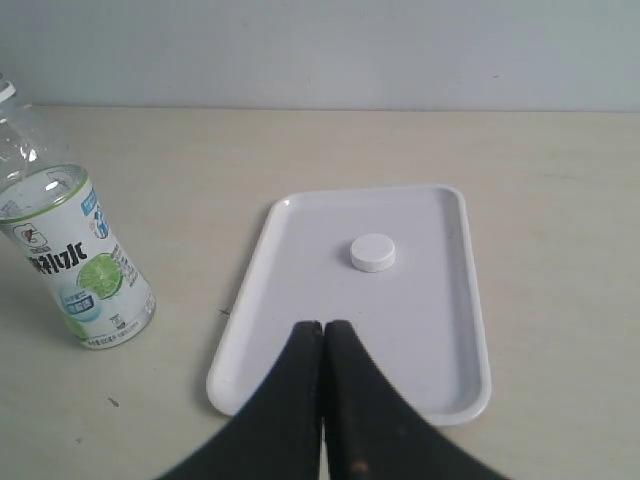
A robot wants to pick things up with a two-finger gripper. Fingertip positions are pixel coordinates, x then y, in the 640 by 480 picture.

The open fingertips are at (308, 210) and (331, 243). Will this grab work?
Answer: No

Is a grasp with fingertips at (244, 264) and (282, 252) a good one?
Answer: No

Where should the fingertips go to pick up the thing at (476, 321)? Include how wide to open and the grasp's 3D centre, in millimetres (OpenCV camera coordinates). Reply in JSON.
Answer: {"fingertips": [[245, 256], [281, 260]], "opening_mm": 39, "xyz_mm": [-53, 36, 473]}

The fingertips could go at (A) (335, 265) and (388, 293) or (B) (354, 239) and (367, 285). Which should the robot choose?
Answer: B

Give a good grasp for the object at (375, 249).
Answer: [[338, 262], [407, 254]]

